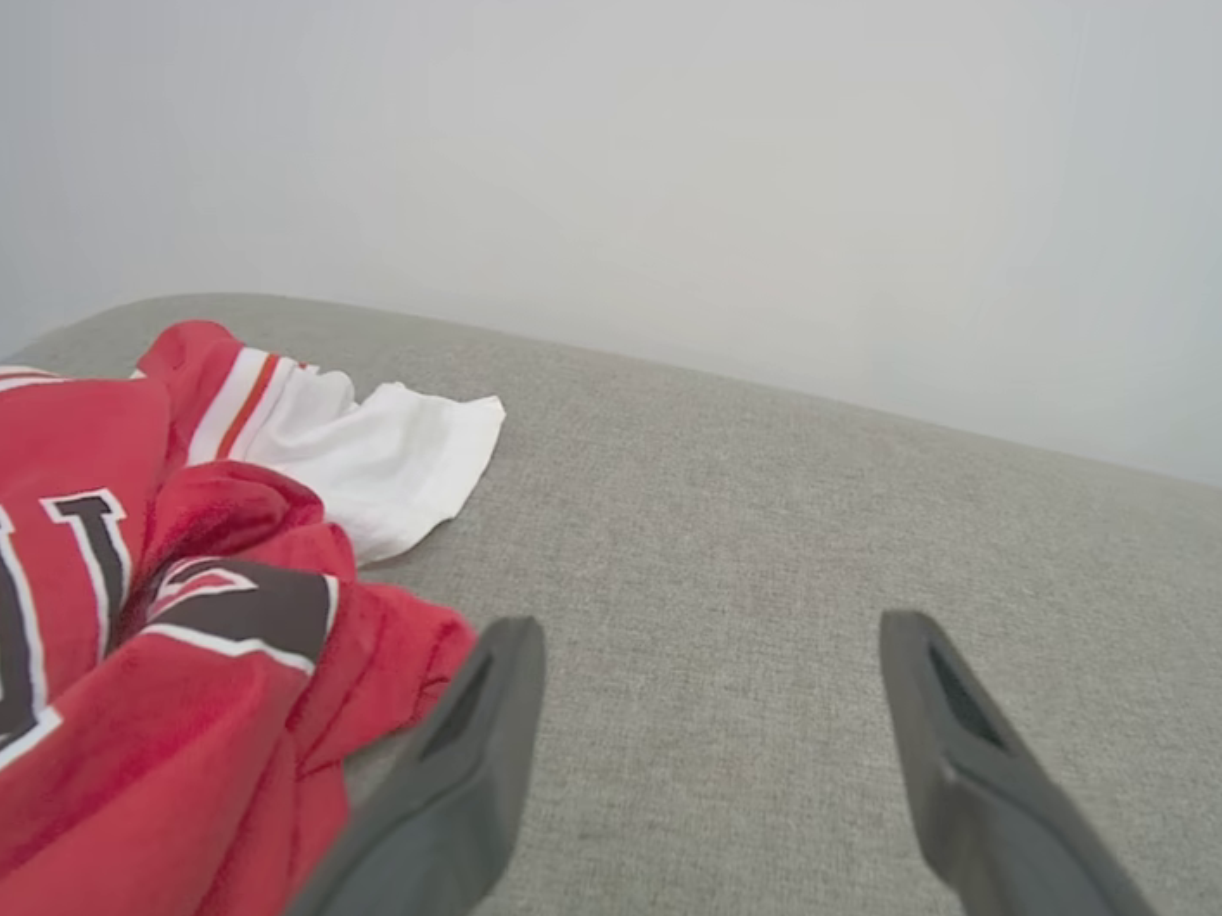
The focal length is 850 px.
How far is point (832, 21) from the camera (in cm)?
51.8
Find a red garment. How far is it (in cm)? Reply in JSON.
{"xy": [2, 712], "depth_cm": 13.7}
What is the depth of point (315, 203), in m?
0.586
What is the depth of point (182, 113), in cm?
55.6
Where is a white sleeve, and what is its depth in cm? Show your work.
Location: (386, 453)
Opposite edges: (286, 386), (462, 504)
Size in pixels = √((462 − 286)² + (504 − 386)²) = 212 px
True size ≈ 7.0 cm
Distance from the camera = focal length × true size ÷ size in pixels = 850 × 7.0 ÷ 212 = 28.1 cm
